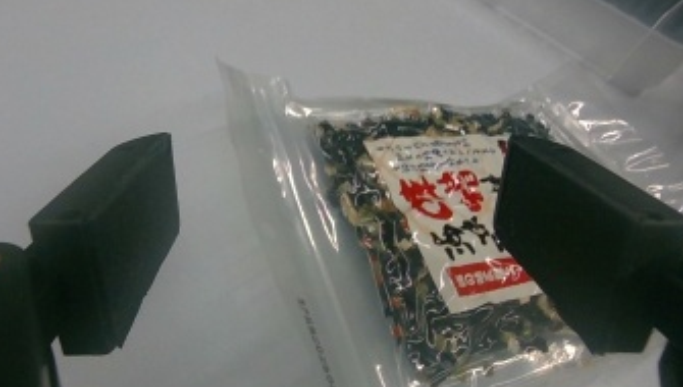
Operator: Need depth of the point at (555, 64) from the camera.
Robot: Approximately 0.40 metres
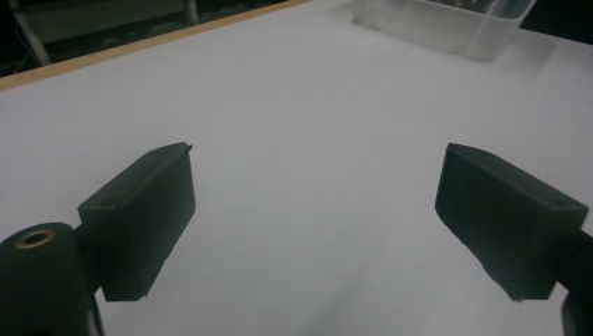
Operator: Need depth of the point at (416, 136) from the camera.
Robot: Approximately 0.26 metres
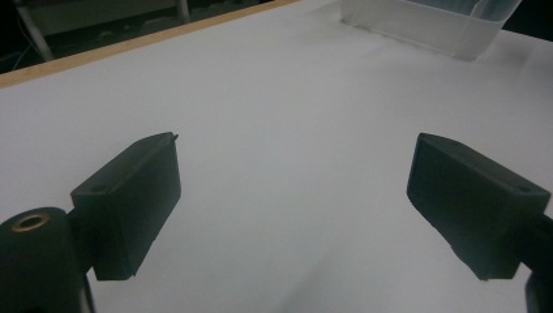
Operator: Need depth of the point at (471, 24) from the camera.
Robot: Approximately 0.35 metres
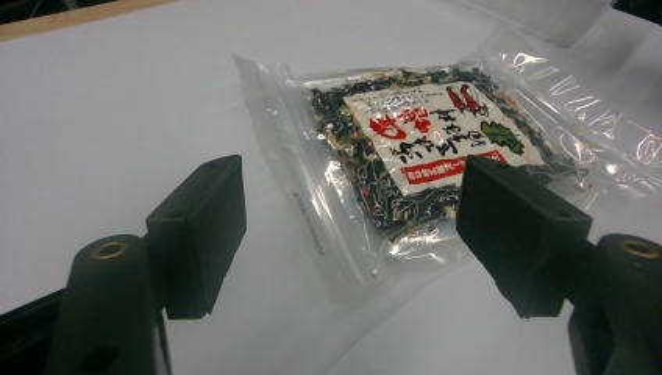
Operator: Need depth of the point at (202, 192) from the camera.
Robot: Approximately 0.08 metres
